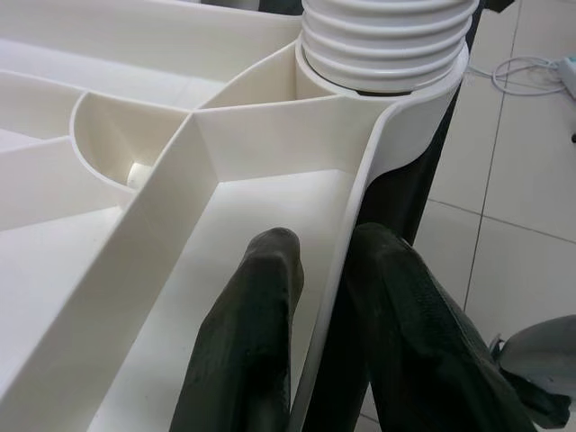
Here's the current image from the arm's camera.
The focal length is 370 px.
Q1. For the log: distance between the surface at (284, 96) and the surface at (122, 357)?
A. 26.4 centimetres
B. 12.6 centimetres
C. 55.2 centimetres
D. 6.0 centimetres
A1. B

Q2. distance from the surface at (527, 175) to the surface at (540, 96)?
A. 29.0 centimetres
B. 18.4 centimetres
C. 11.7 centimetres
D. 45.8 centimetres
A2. A

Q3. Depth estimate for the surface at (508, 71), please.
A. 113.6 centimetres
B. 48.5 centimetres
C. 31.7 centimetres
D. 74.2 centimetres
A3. A

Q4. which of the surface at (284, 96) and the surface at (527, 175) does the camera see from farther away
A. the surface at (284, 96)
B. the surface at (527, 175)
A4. B

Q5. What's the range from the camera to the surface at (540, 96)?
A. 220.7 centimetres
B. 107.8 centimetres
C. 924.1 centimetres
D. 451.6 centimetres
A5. B

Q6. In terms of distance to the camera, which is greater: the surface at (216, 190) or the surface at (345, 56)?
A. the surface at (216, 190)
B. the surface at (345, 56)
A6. A

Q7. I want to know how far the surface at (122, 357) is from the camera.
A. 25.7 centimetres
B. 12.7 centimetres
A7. B

